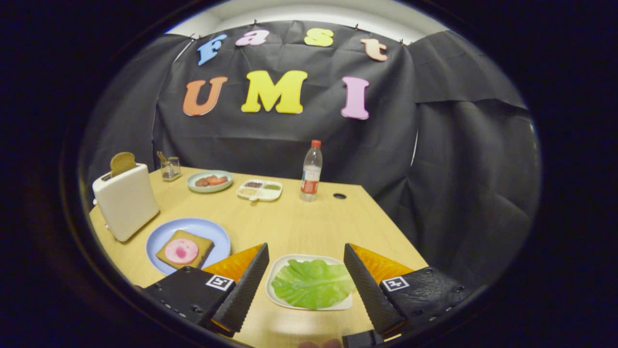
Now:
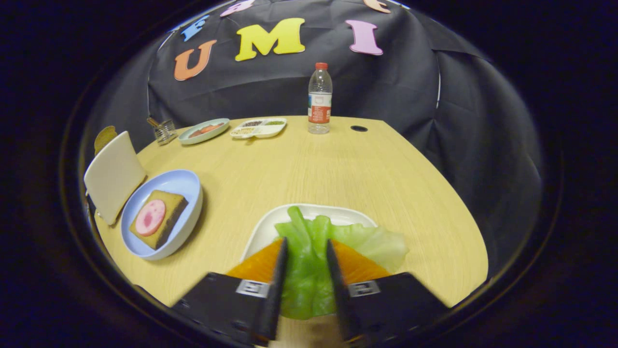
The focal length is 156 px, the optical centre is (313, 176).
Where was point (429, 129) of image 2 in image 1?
[402, 187]
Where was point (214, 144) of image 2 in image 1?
[222, 197]
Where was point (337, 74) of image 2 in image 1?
[327, 139]
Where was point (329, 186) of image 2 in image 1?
[316, 243]
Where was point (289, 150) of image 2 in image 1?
[287, 214]
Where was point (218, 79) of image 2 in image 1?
[224, 128]
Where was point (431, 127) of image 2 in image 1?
[405, 184]
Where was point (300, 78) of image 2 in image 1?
[295, 142]
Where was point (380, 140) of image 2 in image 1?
[355, 207]
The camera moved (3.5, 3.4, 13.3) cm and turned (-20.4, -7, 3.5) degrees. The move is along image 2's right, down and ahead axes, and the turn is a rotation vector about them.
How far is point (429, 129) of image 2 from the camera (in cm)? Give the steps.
Match in image 1: (402, 187)
Lens distortion: too large to triangulate
Depth by eye ≈ 64.3 cm
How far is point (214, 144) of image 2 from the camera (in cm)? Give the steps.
Match in image 1: (222, 197)
Lens distortion: too large to triangulate
Depth by eye ≈ 41.5 cm
